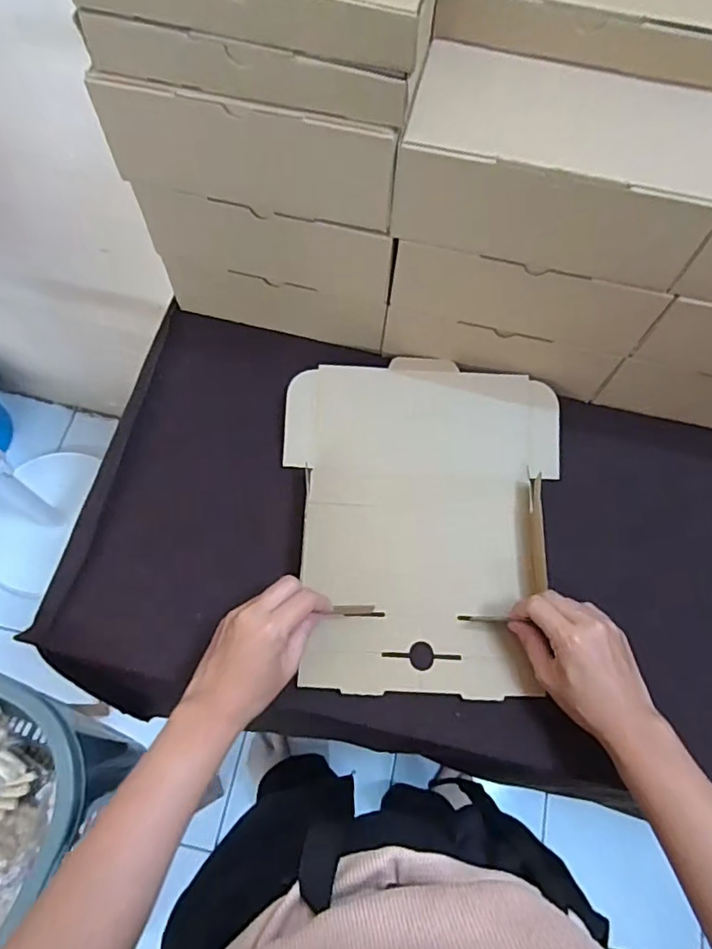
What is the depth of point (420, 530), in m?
0.486
